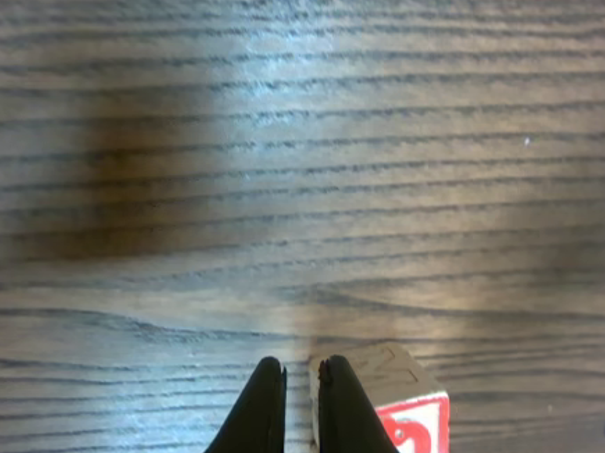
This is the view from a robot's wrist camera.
Prompt: The distance from the gripper fingertips to the red-lettered block located at (410, 400) is what?
Response: 3.6 cm.

